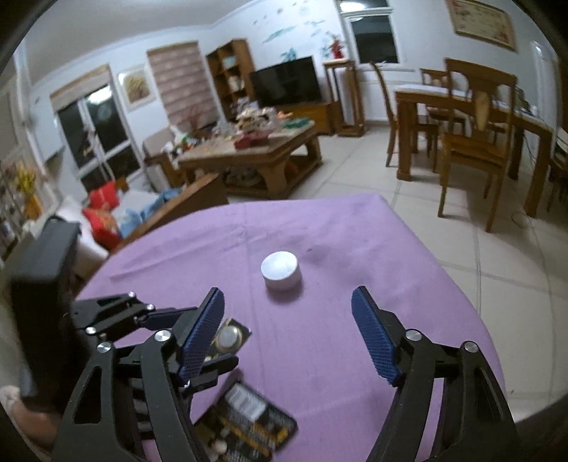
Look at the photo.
What depth does the camera see the spot at (287,117) at?
approx. 6 feet
The spot at (300,104) and the spot at (365,322): distance?
approx. 11 feet
What distance separates the spot at (305,185) from the spot at (452,277)?
approx. 5 feet
How far away from the viewer does the spot at (452,277) sit?
approx. 3 feet
Estimate the distance that separates the spot at (287,117) and the spot at (279,337).
approx. 7 feet
Looking at this photo, would you say the spot at (305,185) is nearer to the camera than the spot at (111,153)?
yes
Depth check: which is nearer the camera, the spot at (365,322) or the spot at (279,337)?
the spot at (365,322)
